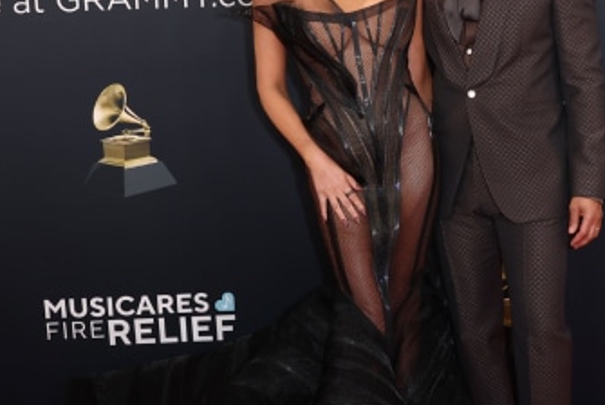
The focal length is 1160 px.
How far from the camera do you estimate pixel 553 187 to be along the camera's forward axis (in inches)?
115

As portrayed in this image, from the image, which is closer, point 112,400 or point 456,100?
point 456,100

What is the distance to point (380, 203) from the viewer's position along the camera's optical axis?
3002mm

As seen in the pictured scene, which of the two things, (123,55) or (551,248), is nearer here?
(551,248)

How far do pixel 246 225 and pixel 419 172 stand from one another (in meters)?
0.85

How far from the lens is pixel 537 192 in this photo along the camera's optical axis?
2.92m

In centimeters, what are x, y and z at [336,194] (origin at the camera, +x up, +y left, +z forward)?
(2, -9, 298)

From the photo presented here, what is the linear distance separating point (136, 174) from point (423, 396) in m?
1.16

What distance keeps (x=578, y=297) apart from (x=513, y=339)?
0.77 m

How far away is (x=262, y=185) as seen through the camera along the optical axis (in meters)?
3.68

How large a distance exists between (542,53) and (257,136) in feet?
3.48

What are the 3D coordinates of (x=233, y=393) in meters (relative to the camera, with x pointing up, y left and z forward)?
(-0.51, 0.18, 3.13)

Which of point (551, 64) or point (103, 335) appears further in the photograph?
point (103, 335)

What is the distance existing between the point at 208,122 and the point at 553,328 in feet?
4.21

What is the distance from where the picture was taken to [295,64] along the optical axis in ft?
10.1

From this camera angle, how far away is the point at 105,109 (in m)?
3.62

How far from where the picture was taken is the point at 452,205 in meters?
3.06

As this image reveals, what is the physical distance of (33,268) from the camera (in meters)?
3.75

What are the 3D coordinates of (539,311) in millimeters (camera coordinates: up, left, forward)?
(-281, -608, 2948)

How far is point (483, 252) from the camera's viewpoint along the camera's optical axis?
3.08m

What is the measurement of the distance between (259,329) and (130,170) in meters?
0.63
